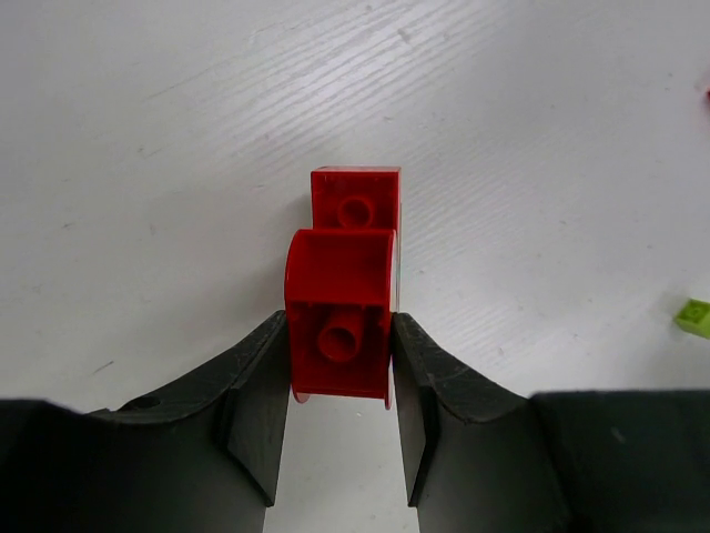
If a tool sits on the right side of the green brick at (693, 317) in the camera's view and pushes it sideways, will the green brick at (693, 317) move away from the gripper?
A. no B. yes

A.

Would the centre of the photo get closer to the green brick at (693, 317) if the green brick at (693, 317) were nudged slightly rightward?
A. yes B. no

B.

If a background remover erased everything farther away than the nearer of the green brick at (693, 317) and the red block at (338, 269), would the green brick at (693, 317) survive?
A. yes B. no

B.

